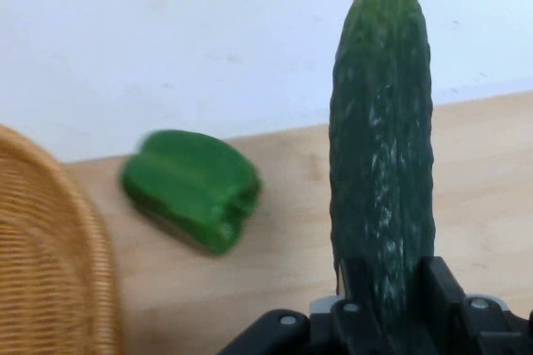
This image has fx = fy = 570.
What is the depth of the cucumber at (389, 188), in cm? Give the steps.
Actual size: about 3.4 cm
Edge pixels: (331, 190), (431, 187)
Size in the image = sqrt((431 - 331)^2 + (190 - 187)^2) = 100 px
Distance from the camera = focal length * actual size / size in the image = 570 * 3.4 / 100 = 19.4 cm
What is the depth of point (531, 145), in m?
0.414
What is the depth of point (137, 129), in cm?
44.5
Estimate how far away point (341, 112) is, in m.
0.197
